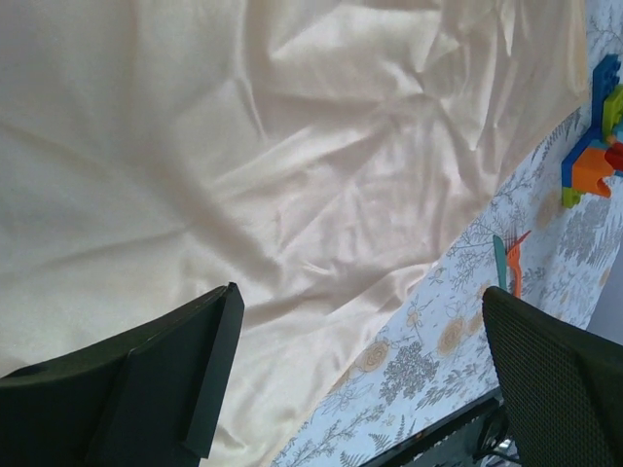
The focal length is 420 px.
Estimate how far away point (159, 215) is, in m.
0.17
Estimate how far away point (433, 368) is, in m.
0.39
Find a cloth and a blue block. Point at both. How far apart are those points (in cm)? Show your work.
Cloth: at (270, 145), depth ≈ 19.2 cm
Blue block: at (588, 138), depth ≈ 43.5 cm
Difference across the image ≈ 28.4 cm
Depth difference = 43.5 − 19.2 = 24.3 cm
Total distance = √(difference across the image² + depth difference²) = √(28.4² + 24.3²) = 37.4 cm
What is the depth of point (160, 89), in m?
0.15
